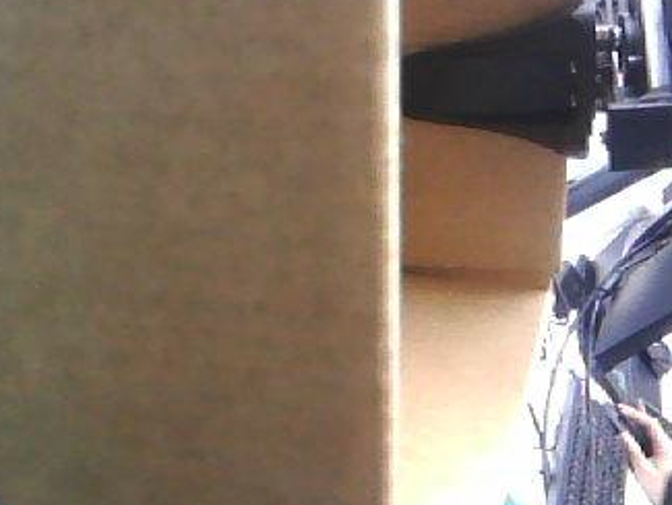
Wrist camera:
**So how far away from us is the surface at (x=120, y=137) in this picture, in centimetres?**
approximately 9.7 cm

**Am I right that the surface at (x=600, y=63) is closer to the camera than the surface at (x=54, y=42), or not? Answer yes or no.**
no

**How far into the scene is the surface at (x=174, y=412), counting from the camera, in centimetres?**
approximately 10.5 cm

**From the surface at (x=302, y=274), how far is the surface at (x=174, y=412), in centimetres?**
approximately 2.2 cm

**what is distance of the surface at (x=302, y=274) to the camera
Answer in centimetres.**
approximately 9.5 cm

**For this image, determine the depth of the surface at (x=60, y=319). Answer in centimetres.**
approximately 10.6 cm

**Could you estimate how far the surface at (x=94, y=34) is from the camera, in centimetres?**
approximately 9.4 cm

**The surface at (x=60, y=319) to the surface at (x=54, y=42), how far, in centimetres?**
approximately 2.9 cm

